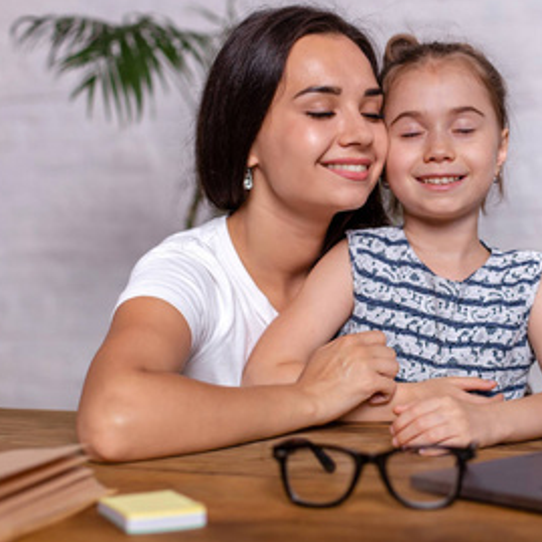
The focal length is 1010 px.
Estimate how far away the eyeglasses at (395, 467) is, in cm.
91.7
